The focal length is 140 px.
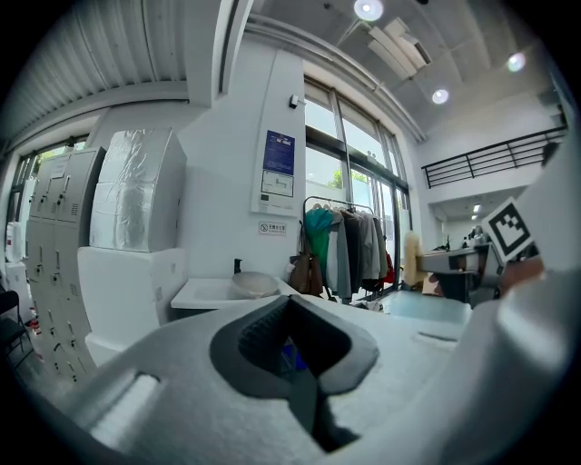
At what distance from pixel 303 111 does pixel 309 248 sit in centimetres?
167.4

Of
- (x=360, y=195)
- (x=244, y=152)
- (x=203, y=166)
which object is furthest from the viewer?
(x=360, y=195)

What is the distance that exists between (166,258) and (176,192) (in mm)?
469

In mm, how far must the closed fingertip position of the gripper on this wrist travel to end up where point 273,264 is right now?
1091

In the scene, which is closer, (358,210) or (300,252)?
(300,252)

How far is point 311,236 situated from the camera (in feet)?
4.18

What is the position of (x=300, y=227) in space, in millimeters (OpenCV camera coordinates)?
(95, -27, 1276)

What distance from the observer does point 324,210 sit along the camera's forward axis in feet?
4.11

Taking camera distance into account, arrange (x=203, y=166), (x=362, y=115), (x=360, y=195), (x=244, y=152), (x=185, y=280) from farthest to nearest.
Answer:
(x=362, y=115) → (x=360, y=195) → (x=244, y=152) → (x=203, y=166) → (x=185, y=280)

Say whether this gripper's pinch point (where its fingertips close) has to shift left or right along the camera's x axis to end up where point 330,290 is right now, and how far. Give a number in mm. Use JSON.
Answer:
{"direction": "right", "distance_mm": 357}

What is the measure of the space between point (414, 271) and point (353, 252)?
1.11 metres

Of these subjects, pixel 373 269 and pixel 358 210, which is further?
pixel 358 210

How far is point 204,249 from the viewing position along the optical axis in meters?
0.94

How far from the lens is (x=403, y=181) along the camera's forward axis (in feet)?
10.01

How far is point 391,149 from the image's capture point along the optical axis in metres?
3.18

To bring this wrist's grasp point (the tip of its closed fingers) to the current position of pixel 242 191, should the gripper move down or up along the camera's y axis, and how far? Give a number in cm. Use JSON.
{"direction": "up", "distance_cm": 38.3}

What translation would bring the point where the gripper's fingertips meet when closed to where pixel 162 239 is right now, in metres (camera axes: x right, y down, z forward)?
(-0.726, -0.003, 0.503)

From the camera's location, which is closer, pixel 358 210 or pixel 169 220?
pixel 169 220

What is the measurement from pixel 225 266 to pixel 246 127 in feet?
4.23

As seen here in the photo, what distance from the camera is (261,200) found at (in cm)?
111.8

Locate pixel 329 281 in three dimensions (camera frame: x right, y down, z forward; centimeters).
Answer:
(33.6, 44.3, 111.1)

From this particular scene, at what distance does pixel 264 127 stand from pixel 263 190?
690mm

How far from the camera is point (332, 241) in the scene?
1.15 meters

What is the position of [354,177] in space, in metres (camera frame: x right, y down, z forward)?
(1.127, -0.924, 2.179)

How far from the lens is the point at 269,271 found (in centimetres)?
114.1

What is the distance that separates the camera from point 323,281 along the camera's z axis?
1.18 meters

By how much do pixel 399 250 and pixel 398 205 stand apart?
1034 millimetres
